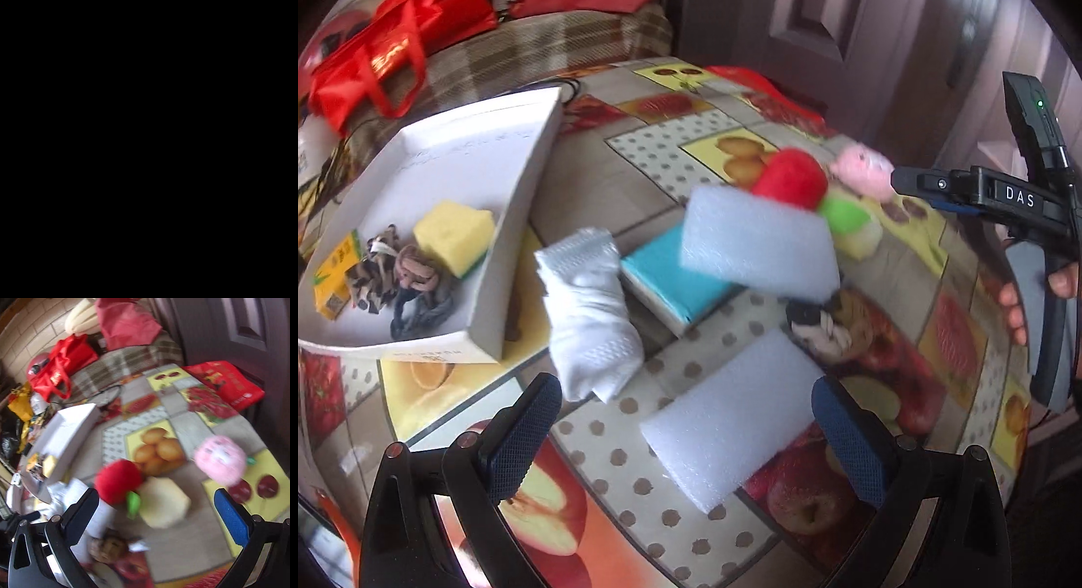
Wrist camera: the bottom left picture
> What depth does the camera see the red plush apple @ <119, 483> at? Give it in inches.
about 6.5 in
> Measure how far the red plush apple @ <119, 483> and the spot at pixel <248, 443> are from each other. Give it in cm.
about 20.5 cm
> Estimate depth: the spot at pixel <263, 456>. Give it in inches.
about 6.0 in
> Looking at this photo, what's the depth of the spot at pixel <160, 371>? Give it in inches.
about 18.3 in
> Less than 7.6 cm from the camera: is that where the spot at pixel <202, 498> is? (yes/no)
no
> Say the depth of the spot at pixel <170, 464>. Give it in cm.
about 21.7 cm
